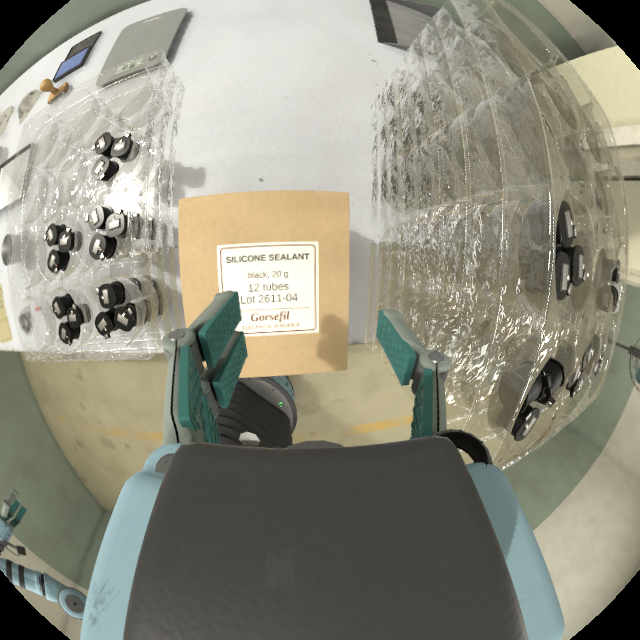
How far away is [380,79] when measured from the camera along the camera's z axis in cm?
28.9

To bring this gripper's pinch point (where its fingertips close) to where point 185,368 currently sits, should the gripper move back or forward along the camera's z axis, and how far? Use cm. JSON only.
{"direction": "back", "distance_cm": 6.3}

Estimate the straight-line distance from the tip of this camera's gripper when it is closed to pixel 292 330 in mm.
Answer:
101

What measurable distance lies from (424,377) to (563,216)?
145 mm

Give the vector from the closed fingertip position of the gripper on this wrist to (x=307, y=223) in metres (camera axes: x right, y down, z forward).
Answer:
(-0.006, -0.095, 0.076)

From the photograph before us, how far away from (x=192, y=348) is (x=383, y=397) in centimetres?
147.1

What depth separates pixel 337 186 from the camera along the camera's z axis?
33.9 centimetres

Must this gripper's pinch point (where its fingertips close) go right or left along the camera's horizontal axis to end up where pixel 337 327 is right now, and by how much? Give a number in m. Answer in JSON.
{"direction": "right", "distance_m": 0.022}

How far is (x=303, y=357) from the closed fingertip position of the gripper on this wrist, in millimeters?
112

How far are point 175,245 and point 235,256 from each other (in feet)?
0.633

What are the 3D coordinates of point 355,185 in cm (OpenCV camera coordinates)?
(5.6, -21.2, 34.3)

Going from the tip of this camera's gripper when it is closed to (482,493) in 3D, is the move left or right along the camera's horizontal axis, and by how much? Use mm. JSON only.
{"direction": "right", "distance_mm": 35}

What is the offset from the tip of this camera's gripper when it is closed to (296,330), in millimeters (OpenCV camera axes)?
(-17, 1, 99)

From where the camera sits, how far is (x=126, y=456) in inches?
47.66

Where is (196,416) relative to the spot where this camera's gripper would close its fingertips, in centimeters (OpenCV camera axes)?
(-3.0, 1.9, -7.3)

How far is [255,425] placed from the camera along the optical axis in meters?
0.783

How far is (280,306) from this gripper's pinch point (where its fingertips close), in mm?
98

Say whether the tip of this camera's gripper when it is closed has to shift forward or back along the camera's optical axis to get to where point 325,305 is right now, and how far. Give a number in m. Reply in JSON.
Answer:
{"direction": "forward", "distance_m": 0.098}

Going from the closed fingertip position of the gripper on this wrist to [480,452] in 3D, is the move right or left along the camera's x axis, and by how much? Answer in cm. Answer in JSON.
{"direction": "right", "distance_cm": 4.1}

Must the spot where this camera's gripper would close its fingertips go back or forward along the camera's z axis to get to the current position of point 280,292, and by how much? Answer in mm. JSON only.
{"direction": "forward", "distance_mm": 87}
